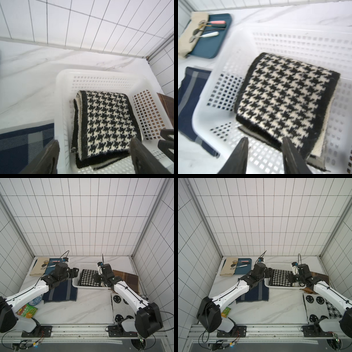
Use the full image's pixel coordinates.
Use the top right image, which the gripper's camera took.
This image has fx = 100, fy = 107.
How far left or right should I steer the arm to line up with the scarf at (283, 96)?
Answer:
From here, 0.036 meters right.
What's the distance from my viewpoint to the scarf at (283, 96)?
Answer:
I'd say 0.215 meters.
